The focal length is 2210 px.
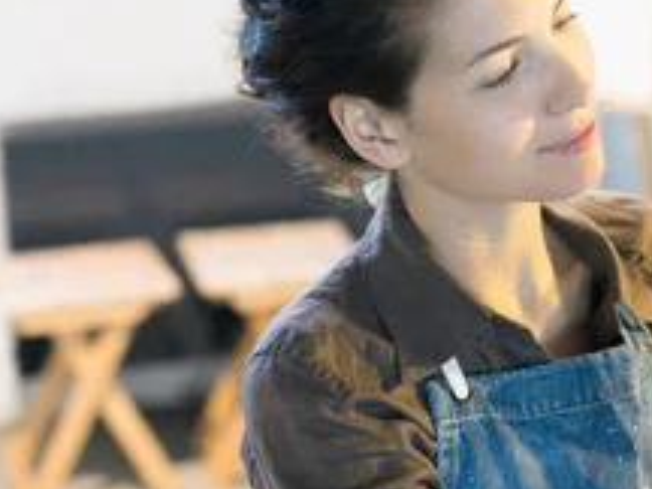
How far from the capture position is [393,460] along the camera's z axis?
1407mm

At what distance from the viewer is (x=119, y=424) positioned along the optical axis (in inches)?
172

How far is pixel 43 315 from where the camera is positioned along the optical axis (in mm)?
4214

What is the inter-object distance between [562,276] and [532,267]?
41mm

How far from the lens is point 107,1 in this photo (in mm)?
4612

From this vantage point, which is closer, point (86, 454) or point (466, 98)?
point (466, 98)

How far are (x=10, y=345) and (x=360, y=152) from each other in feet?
11.0

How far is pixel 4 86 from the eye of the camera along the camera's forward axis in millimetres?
4626

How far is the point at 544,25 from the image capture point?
56.7 inches

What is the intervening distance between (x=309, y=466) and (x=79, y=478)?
3.19 metres

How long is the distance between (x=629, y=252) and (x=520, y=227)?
0.12 m

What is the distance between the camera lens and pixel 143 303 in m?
4.26

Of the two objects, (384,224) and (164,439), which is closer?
(384,224)

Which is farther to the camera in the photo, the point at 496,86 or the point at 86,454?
the point at 86,454

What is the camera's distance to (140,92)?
469 cm

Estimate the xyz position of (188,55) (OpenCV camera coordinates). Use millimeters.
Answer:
(-289, -397, 4679)

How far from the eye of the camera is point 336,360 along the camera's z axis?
144 cm

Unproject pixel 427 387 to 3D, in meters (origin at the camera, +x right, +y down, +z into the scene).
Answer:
(0.07, 0.10, 1.48)

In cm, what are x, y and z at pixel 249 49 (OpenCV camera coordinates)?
(-5, -13, 152)

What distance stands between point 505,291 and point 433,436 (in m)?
0.14

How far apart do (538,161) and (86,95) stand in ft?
10.9
